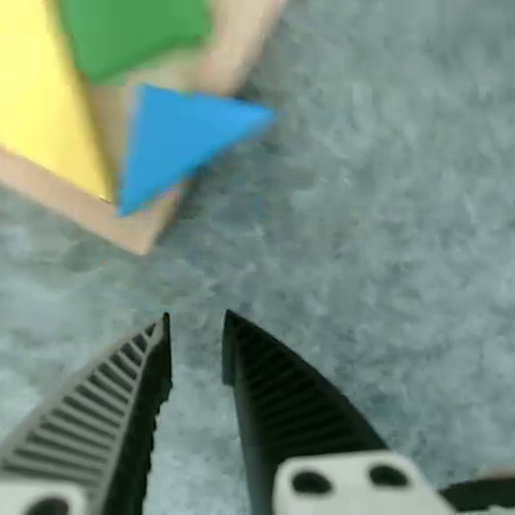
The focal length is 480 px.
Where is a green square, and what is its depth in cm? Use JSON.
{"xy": [115, 34], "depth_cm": 12.1}
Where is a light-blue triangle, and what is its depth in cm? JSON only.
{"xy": [179, 131], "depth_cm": 11.9}
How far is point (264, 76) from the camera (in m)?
0.13
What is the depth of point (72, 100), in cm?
12.7
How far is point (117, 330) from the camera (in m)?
0.15
